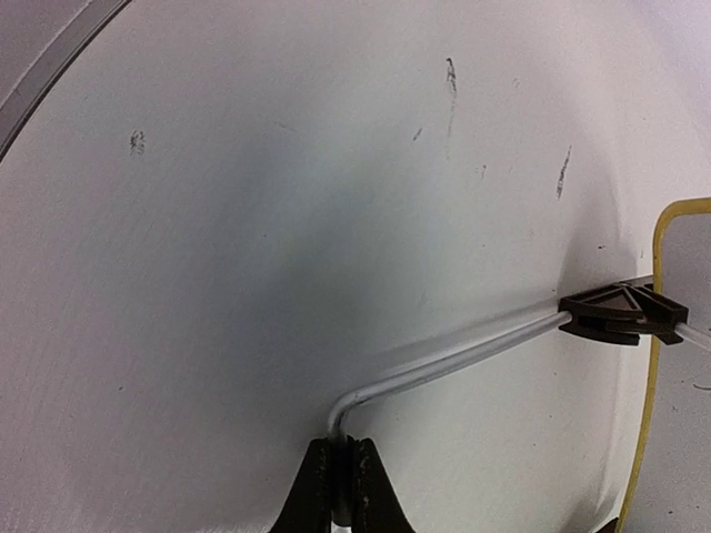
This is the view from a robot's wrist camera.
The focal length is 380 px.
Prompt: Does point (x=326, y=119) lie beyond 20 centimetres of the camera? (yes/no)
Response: no

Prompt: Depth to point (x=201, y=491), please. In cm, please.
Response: roughly 8.7 centimetres

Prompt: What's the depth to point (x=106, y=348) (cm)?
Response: roughly 8.0 centimetres

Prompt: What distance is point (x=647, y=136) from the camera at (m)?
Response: roughly 0.175 metres

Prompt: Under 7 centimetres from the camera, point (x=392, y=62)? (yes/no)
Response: no

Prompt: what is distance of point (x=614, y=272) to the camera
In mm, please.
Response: roughly 152 millimetres

